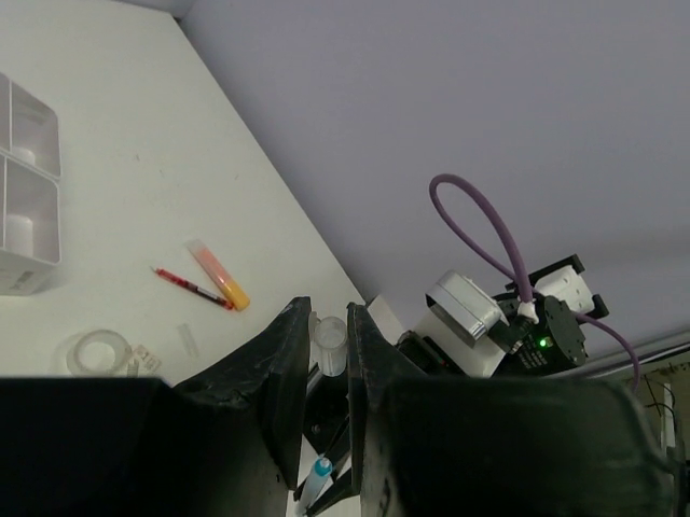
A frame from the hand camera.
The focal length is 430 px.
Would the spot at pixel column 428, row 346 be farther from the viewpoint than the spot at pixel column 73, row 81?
no

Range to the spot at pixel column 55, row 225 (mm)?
396

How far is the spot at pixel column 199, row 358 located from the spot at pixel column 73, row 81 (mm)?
418

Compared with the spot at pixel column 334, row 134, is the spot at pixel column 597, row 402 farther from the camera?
no

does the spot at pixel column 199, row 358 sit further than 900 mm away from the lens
no

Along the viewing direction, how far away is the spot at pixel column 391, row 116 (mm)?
766

